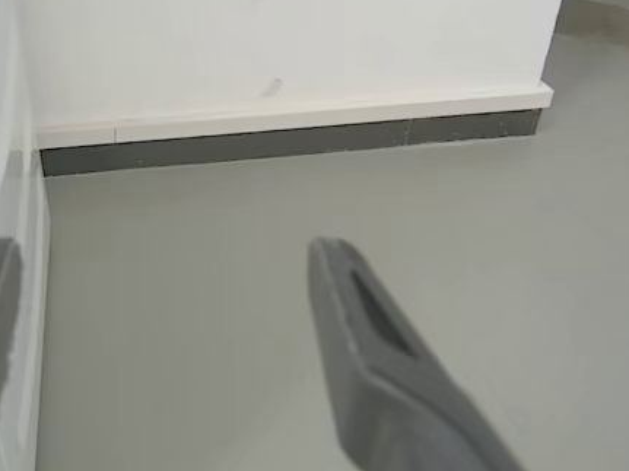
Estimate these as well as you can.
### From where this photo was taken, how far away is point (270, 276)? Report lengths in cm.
roughly 82.9 centimeters

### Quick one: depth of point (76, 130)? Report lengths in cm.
roughly 90.9 centimeters

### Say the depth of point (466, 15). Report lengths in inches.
roughly 37.9 inches

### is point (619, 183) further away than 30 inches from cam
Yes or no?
yes

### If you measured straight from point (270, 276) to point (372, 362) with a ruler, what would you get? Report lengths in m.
roughly 0.740 meters

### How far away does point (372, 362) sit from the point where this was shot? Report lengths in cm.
roughly 9.2 centimeters

